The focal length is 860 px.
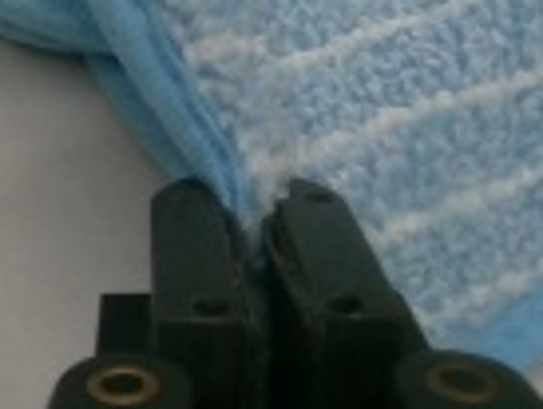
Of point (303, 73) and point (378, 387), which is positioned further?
point (303, 73)

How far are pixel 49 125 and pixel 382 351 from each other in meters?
0.072

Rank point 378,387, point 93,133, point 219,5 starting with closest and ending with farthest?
1. point 378,387
2. point 219,5
3. point 93,133

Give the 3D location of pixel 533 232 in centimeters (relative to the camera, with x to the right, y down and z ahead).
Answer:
(3.5, 0.4, 12.2)

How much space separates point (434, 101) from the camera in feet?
0.395

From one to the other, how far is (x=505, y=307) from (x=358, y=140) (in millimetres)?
29

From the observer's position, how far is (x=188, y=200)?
0.318ft

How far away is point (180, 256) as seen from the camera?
3.36 inches

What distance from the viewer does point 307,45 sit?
0.113 meters

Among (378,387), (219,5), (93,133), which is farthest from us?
(93,133)

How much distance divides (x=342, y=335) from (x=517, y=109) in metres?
0.063

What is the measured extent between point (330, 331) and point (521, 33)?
0.244ft

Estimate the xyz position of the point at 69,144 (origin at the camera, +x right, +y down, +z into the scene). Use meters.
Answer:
(-0.031, -0.009, 0.128)

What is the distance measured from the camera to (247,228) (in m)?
0.096

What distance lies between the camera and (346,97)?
0.113 m

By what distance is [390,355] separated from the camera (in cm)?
7.8

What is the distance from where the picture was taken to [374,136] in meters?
0.113

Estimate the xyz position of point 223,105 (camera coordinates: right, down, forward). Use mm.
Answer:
(-6, -11, 99)

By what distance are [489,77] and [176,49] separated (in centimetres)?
5.0

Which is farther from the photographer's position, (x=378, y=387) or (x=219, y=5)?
(x=219, y=5)

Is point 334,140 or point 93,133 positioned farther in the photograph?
point 93,133

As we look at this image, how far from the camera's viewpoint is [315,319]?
0.077 m

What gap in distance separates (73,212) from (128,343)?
0.046 metres
